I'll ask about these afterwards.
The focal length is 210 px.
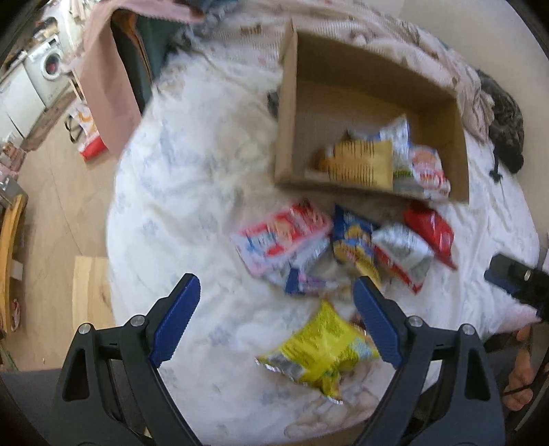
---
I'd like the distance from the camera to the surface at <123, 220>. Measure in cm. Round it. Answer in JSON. {"estimate_cm": 22}
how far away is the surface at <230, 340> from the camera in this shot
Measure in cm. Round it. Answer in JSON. {"estimate_cm": 18}
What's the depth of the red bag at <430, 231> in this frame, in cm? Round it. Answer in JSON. {"estimate_cm": 21}
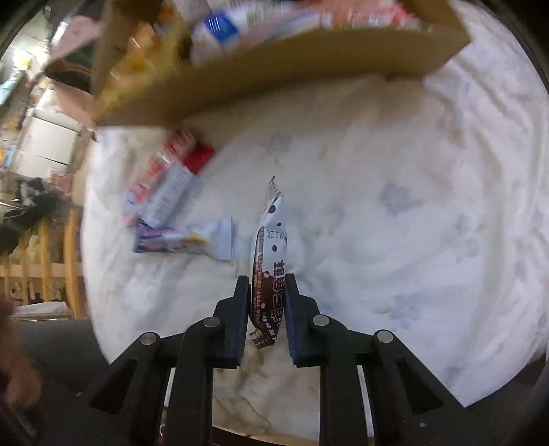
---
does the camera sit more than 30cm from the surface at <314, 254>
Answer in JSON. {"estimate": false}
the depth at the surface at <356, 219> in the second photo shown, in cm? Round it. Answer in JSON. {"estimate_cm": 13}
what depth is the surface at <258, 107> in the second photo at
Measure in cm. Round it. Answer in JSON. {"estimate_cm": 16}
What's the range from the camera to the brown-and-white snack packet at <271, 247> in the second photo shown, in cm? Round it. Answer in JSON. {"estimate_cm": 11}
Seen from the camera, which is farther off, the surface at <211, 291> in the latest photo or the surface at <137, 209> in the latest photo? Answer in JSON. {"estimate": "surface at <137, 209> in the latest photo"}
